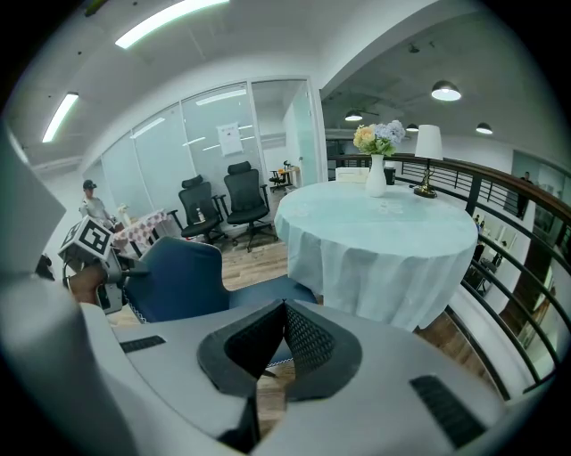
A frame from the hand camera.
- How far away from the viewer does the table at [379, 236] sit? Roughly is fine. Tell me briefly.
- The table at [379, 236] appears at a camera distance of 0.3m.
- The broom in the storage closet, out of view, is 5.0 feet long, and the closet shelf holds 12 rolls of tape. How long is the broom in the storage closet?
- 5.0 feet
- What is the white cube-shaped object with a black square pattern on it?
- It is a cube with printed black-and-white markers on its faces.
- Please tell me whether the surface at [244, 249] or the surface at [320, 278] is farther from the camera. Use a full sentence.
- Of the surface at [244, 249] and the surface at [320, 278], the more remote from the camera is the surface at [244, 249].
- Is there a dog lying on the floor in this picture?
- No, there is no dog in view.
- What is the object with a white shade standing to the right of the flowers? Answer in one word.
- Lamp
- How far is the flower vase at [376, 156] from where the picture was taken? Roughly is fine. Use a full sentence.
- The estimated depth of the flower vase at [376, 156] from the camera is 0.5m.
